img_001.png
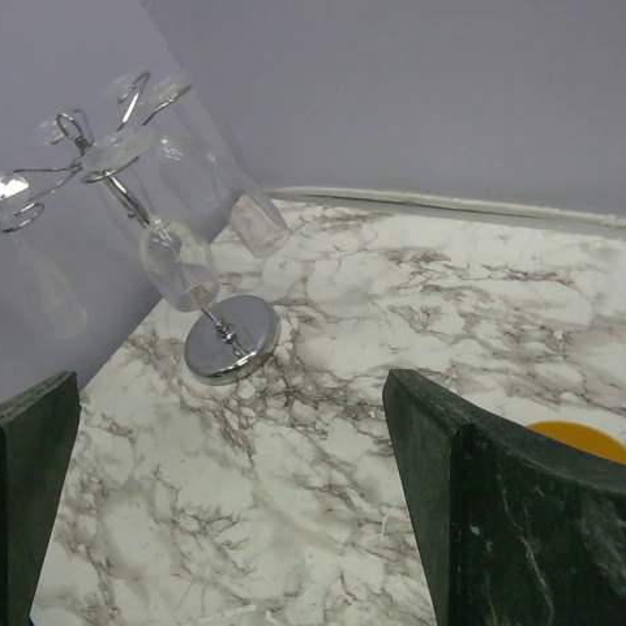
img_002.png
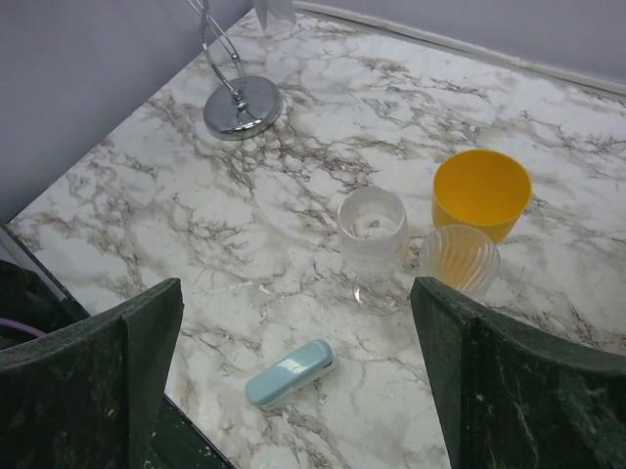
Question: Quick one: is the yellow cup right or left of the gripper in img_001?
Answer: right

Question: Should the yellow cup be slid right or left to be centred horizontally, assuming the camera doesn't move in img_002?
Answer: left

